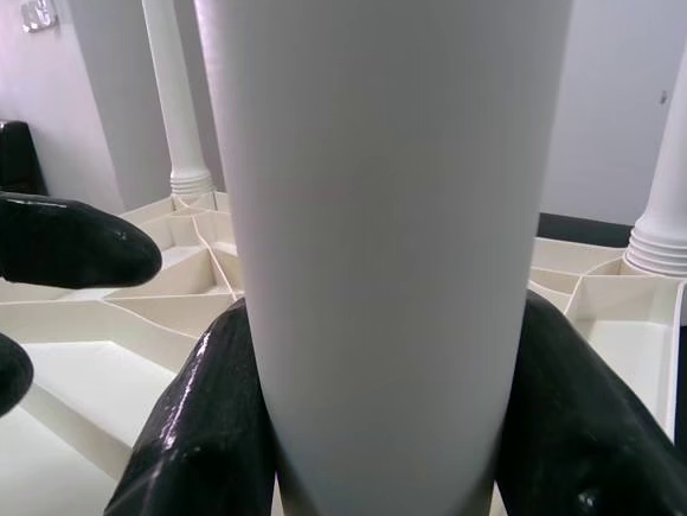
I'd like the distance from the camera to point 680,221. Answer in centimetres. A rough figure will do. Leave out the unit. 29
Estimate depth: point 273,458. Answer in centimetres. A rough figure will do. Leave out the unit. 6
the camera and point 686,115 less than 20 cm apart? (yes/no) No
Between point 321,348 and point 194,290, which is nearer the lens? point 321,348
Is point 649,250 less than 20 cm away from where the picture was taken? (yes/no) No
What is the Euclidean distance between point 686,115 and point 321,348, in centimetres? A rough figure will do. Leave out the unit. 32
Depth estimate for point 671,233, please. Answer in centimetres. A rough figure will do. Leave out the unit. 30
